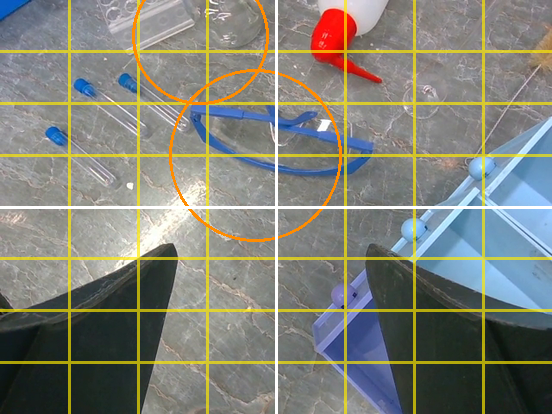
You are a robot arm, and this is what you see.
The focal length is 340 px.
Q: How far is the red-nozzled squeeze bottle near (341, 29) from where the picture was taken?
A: about 0.284 m
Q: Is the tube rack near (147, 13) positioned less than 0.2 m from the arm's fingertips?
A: nope
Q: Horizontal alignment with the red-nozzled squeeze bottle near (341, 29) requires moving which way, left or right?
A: right
